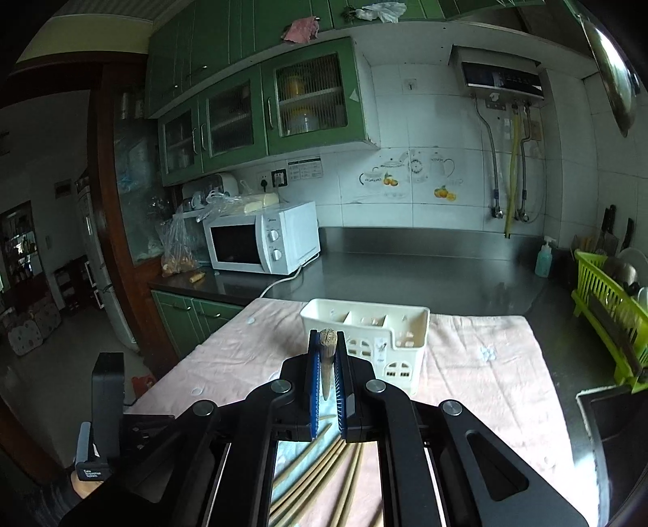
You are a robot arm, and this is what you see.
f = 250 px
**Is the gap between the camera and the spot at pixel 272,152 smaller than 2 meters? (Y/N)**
Y

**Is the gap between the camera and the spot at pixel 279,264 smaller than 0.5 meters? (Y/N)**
N

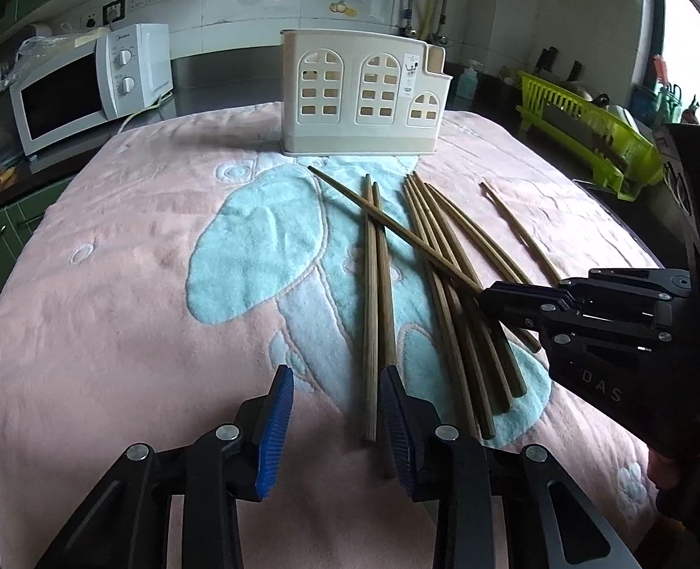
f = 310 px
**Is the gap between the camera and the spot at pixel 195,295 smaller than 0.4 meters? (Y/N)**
Y

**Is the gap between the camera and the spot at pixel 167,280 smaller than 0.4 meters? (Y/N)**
Y

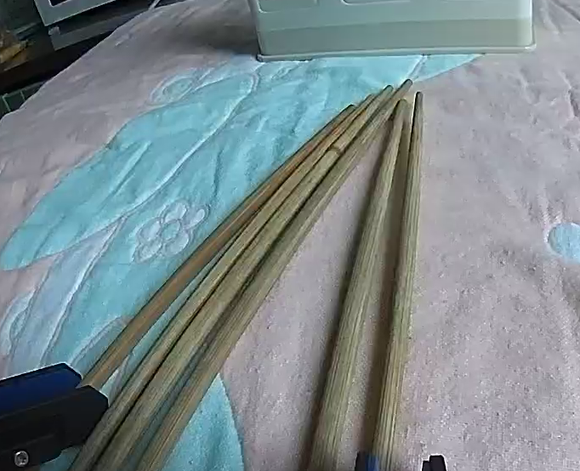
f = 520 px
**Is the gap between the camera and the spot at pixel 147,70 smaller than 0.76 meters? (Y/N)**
Y

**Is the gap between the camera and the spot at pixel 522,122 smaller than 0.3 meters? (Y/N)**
Y

